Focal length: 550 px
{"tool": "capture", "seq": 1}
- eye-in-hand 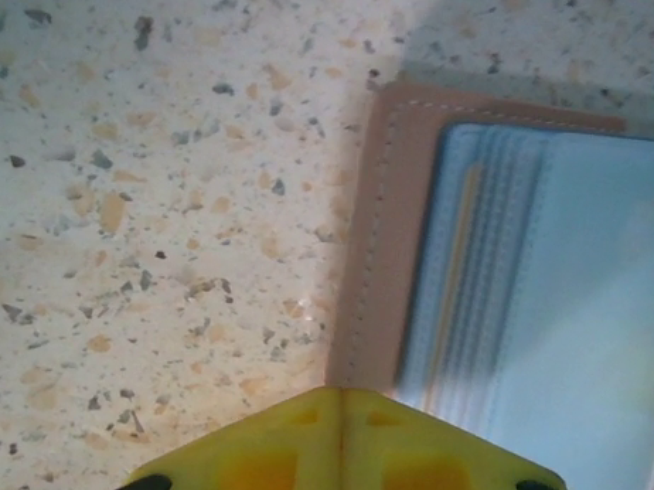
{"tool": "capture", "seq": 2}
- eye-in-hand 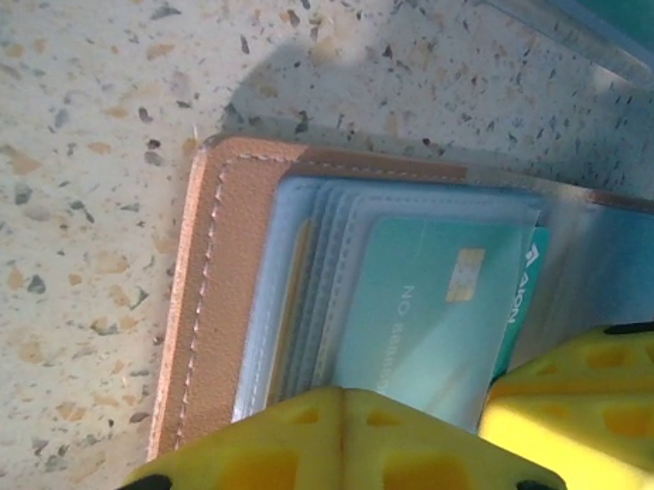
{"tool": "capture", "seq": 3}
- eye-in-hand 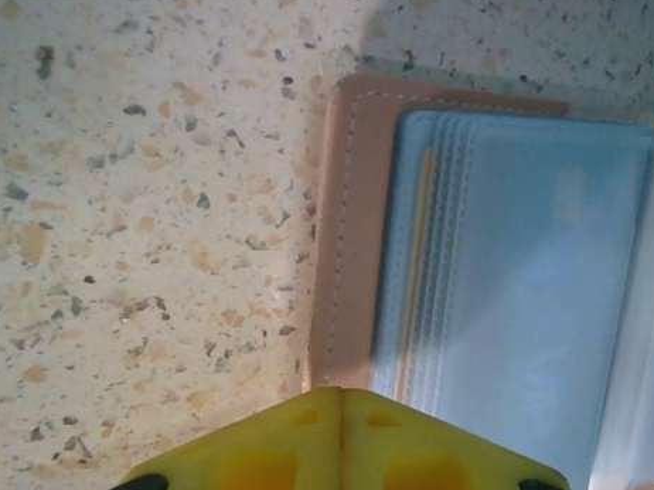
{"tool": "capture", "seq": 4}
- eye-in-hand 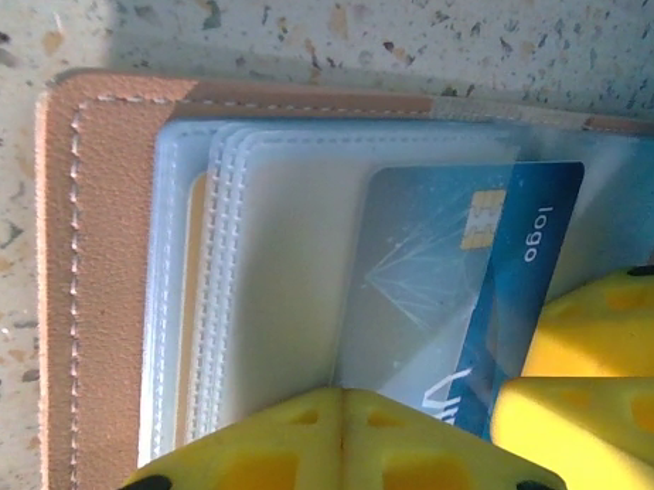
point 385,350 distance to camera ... 9.9 cm.
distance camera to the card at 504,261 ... 10.9 cm.
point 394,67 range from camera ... 8.8 cm.
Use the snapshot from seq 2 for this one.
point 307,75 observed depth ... 8.5 cm.
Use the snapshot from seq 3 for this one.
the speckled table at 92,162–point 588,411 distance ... 11.7 cm.
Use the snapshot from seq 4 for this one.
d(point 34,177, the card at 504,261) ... 8.3 cm.
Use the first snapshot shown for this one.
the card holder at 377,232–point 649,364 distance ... 6.4 cm.
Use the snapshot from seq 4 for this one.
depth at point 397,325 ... 9.8 cm.
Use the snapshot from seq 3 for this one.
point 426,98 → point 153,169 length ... 4.8 cm.
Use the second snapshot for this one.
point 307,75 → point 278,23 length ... 0.9 cm.
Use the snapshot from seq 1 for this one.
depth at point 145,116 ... 7.5 cm.
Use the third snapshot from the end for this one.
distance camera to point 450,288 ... 10.3 cm.
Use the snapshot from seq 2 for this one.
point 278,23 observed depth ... 7.9 cm.
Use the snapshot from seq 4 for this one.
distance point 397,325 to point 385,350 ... 0.5 cm.
